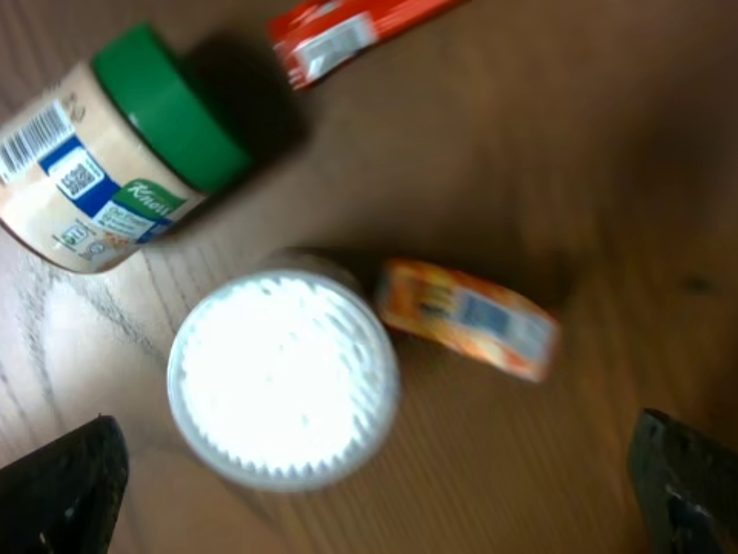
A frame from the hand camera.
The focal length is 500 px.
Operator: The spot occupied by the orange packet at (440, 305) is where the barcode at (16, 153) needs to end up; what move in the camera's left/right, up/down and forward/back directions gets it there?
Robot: 15.1 cm right / 5.4 cm down / 3.5 cm forward
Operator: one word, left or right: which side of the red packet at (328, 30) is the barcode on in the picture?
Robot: Left
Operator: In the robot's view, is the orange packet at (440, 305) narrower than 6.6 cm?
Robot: Yes
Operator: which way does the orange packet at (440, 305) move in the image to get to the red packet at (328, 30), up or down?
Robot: Up
